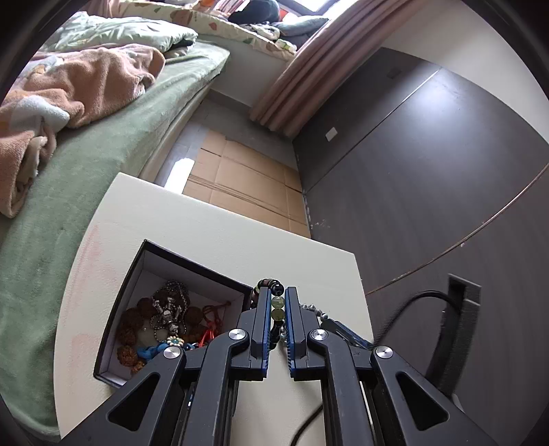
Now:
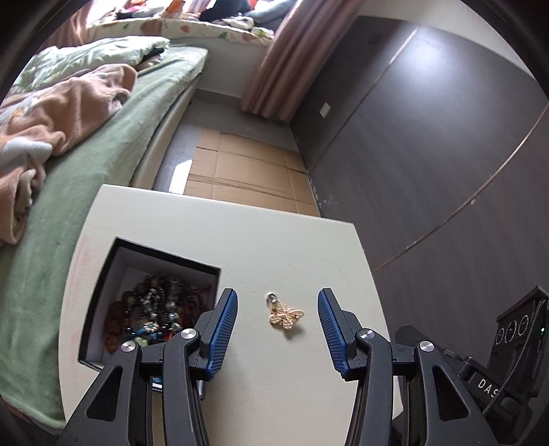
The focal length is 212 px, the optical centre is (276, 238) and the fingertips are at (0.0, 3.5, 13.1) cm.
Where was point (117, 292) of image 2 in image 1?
[130, 297]
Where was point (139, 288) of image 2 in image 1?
[158, 296]
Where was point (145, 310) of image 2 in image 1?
[163, 321]
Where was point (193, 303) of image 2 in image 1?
[211, 316]
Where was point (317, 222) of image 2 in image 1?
[320, 247]
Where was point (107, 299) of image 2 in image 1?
[123, 305]
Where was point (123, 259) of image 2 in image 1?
[142, 263]
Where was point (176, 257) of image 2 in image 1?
[201, 268]
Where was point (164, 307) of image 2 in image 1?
[184, 319]
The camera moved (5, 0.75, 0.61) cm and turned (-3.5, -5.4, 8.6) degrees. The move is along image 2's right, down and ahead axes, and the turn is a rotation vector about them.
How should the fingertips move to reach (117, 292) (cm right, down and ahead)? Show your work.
In image 1: (130, 297)
Lens distortion: too large to triangulate
Estimated depth ~ 16.5 cm
Right of the camera ~ -16.1 cm
Down from the camera ~ 5.4 cm
Offset = (right, down, depth) - fingertips = (-16.1, 5.4, 16.5) - (0.0, 3.5, 13.1) = (-16.1, 1.9, 3.4) cm
Between the fingers? no
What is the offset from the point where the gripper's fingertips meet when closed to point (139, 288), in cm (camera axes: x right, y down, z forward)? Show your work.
In image 1: (158, 296)
Lens distortion: too large to triangulate
Estimated depth ~ 16.8 cm
Right of the camera ~ -13.0 cm
Down from the camera ~ 4.8 cm
Offset = (right, down, depth) - fingertips = (-13.0, 4.8, 16.8) - (0.0, 3.5, 13.1) = (-13.0, 1.3, 3.7) cm
Between the fingers? no
